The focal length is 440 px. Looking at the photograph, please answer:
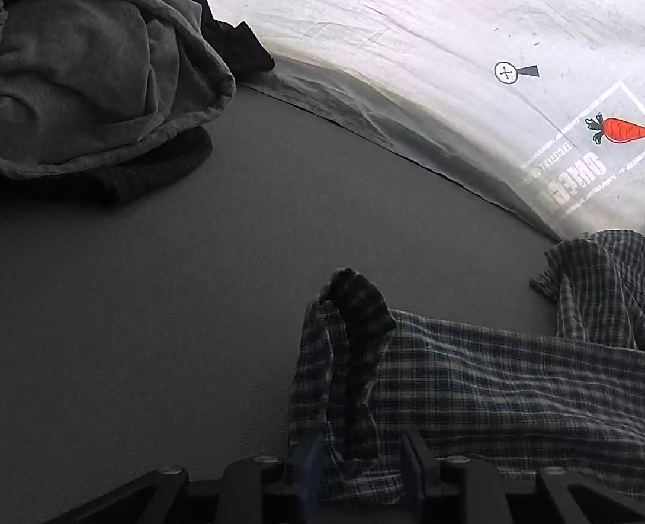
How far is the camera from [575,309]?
0.33m

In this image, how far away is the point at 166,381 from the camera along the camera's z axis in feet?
0.75

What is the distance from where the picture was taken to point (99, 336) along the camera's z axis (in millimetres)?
240

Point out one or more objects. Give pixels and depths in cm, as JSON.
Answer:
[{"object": "blue-and-white plaid shirt", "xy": [541, 391], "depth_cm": 23.3}, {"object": "grey mattress", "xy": [125, 320], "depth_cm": 25.3}, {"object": "printed white sheet", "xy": [452, 36], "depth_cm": 46.4}]

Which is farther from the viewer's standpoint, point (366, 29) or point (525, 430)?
point (366, 29)

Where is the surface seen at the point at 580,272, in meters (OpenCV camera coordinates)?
(0.238, 0.002, 0.361)

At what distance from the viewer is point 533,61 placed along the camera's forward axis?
0.43 meters

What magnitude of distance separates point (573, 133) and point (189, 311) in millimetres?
448

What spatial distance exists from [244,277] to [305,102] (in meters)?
0.34

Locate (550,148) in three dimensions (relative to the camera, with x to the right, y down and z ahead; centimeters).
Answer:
(26.6, -14.5, 46.8)

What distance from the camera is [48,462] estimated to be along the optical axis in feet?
0.57

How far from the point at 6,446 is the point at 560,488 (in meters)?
0.24

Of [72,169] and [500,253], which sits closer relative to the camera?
[72,169]

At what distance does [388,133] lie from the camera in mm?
538

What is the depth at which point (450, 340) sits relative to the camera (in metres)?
0.26

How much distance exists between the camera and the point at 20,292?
0.811ft

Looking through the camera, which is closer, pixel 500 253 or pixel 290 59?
pixel 500 253
